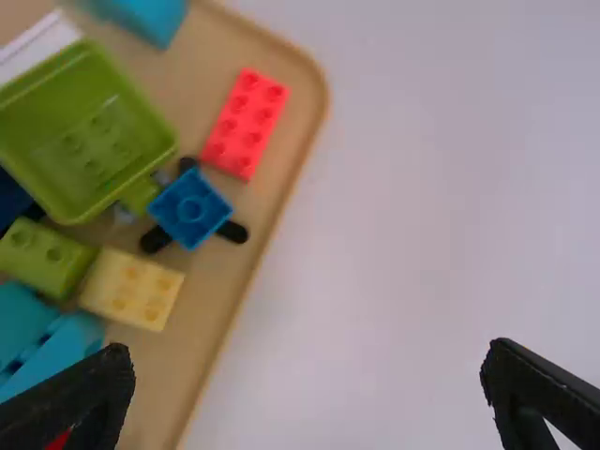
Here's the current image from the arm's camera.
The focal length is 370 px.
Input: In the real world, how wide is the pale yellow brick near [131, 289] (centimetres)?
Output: 4.5 centimetres.
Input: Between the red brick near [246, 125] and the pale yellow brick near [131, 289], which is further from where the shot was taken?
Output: The red brick.
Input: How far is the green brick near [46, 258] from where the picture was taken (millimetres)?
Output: 167 millimetres.
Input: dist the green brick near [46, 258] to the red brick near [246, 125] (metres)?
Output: 0.122 metres.
